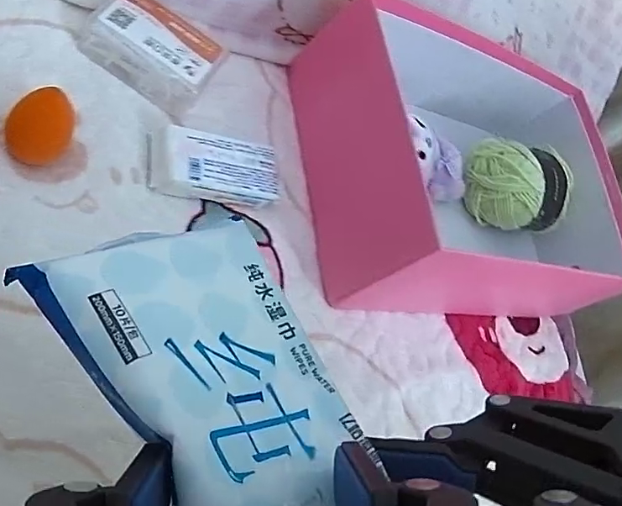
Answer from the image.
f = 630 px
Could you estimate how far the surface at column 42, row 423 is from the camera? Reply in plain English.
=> The camera sees the surface at column 42, row 423 at a depth of 281 mm.
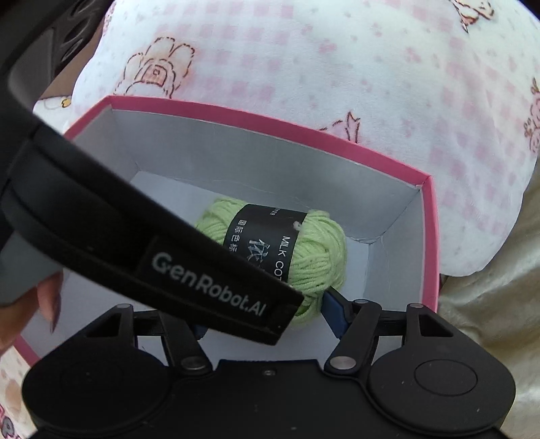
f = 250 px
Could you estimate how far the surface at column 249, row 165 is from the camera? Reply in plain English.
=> The camera sees the surface at column 249, row 165 at a depth of 202 mm.
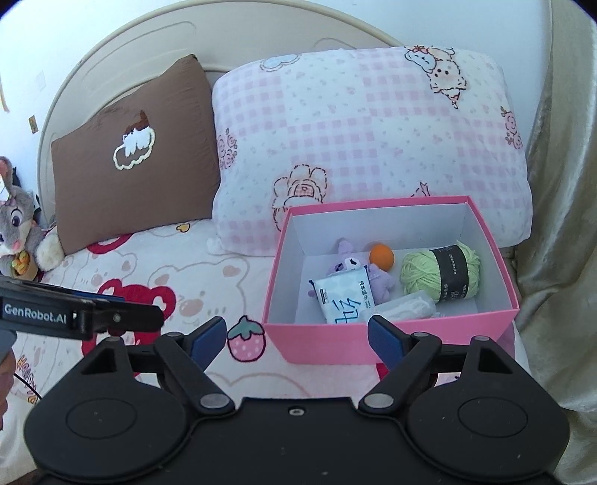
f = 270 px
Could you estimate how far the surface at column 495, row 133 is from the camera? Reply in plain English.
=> The camera sees the surface at column 495, row 133 at a depth of 358 mm.
